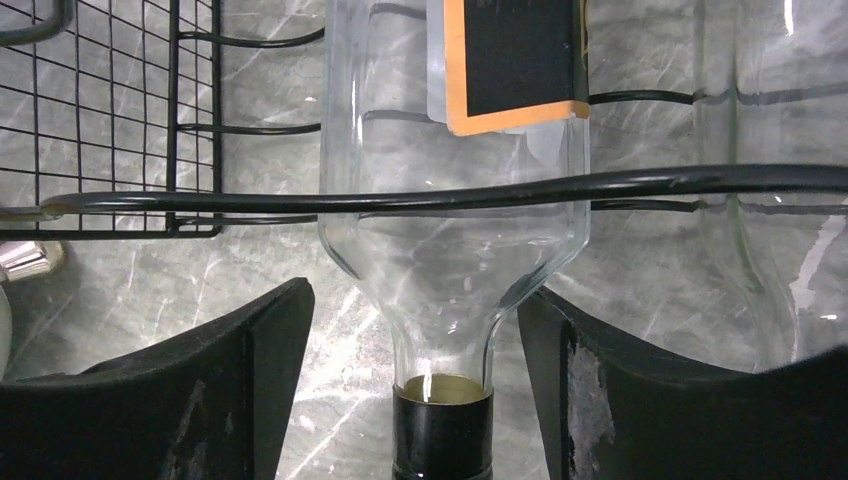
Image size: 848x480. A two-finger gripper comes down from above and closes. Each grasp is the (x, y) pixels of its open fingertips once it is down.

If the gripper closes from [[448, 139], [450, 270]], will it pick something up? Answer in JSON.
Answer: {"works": false, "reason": "misses"}

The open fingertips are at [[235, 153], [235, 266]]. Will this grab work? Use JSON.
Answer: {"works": true}

